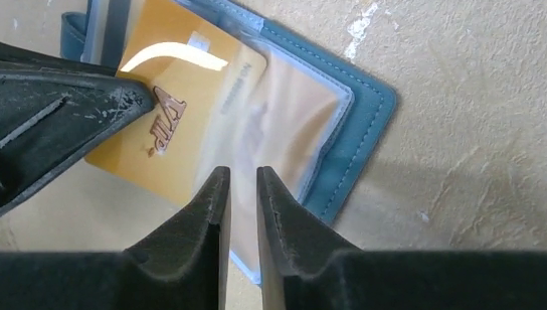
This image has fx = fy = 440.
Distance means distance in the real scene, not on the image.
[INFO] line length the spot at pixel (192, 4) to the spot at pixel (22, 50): 7.6 centimetres.
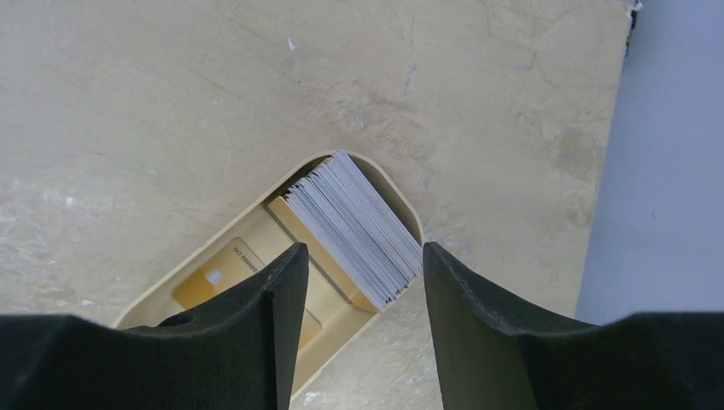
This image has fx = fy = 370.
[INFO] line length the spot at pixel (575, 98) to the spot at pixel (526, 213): 11.4 centimetres.
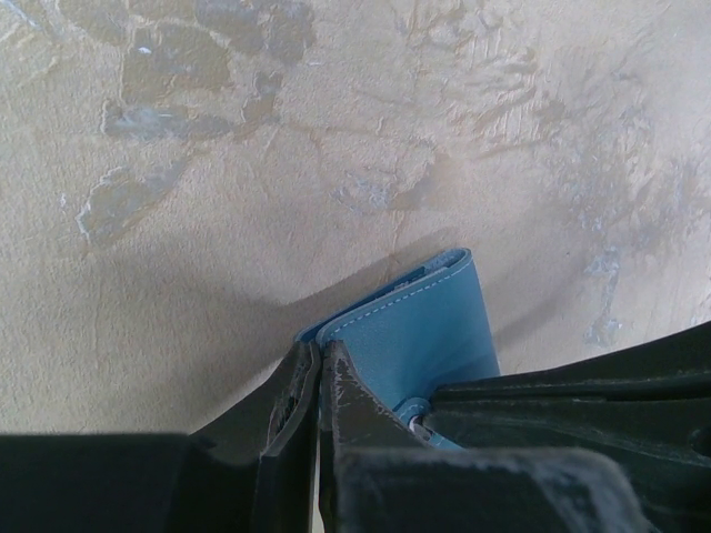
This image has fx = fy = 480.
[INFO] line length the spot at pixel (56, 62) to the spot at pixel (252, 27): 5.2 centimetres.
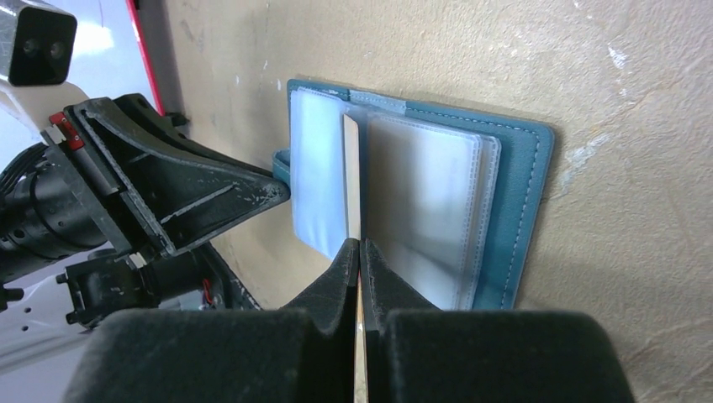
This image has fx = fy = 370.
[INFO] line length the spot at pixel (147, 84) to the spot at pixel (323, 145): 34.5 centimetres.
